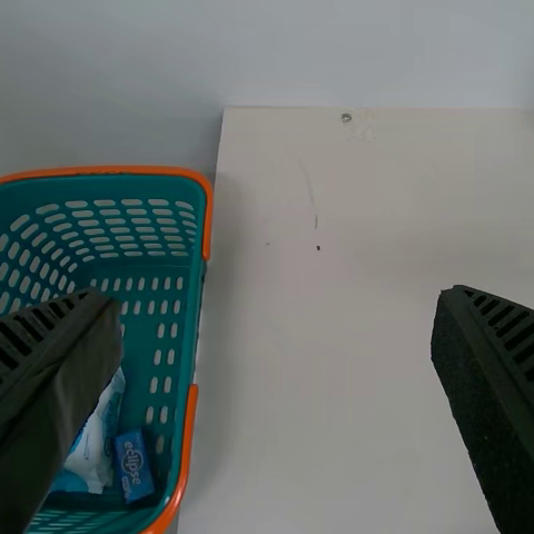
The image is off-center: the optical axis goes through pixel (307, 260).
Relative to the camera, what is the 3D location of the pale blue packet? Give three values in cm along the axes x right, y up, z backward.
(-24.0, -21.1, -48.9)
